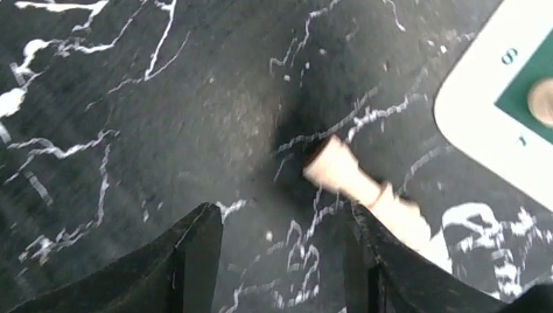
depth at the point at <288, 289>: 21.8 cm
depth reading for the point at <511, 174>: 19.0 cm
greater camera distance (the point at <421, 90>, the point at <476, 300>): the point at <421, 90>
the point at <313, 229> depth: 20.9 cm
